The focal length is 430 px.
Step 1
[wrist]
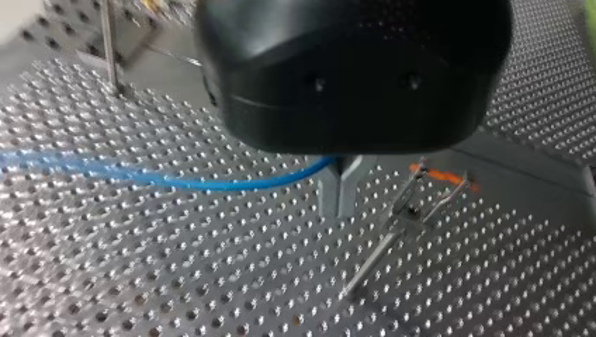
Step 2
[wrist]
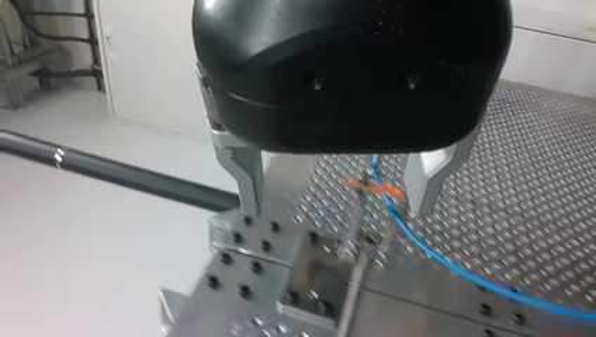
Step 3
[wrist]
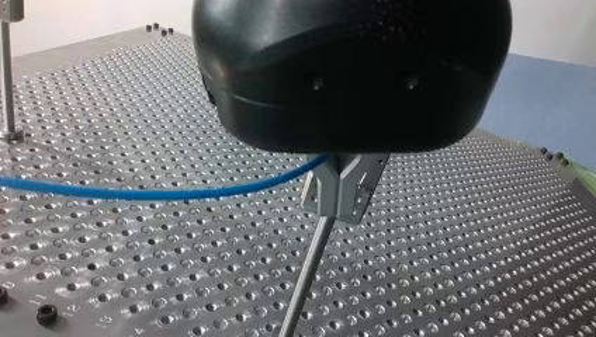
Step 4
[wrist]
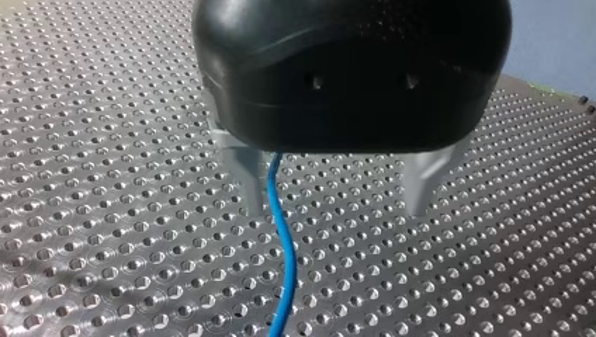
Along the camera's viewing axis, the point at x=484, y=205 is 389 mm out.
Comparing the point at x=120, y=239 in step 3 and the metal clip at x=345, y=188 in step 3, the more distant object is the point at x=120, y=239 in step 3.
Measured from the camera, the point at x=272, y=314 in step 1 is 340 mm away.
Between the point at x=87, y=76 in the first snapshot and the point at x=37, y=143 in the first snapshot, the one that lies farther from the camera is the point at x=87, y=76 in the first snapshot.
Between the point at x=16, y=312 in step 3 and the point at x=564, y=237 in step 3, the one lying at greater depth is the point at x=564, y=237 in step 3.
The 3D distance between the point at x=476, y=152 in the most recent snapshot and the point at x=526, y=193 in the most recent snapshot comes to 65 mm.
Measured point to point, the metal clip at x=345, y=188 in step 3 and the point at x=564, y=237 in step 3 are 450 mm apart.
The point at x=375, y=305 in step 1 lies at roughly 367 mm from the camera.
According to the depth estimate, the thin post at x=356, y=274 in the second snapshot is 410 mm from the camera.
